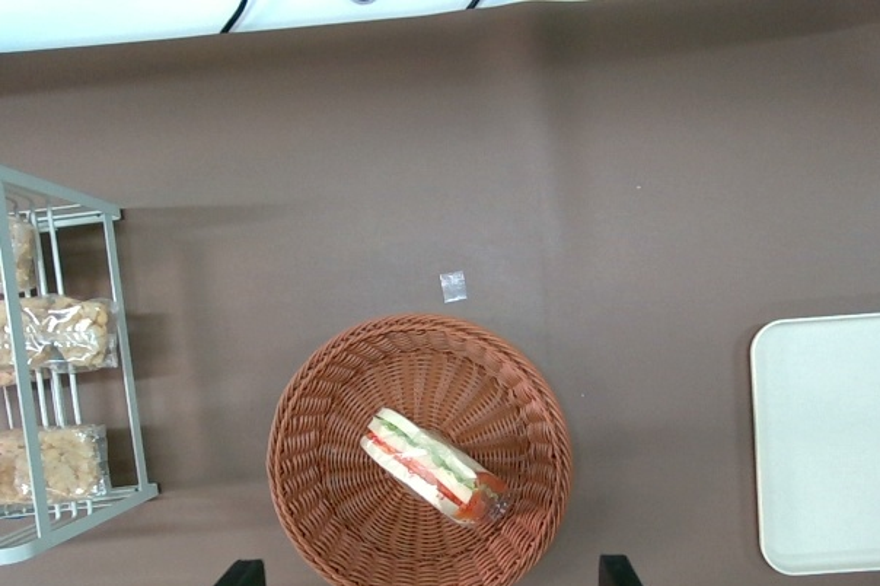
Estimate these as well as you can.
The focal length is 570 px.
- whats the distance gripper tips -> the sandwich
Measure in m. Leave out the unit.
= 0.339
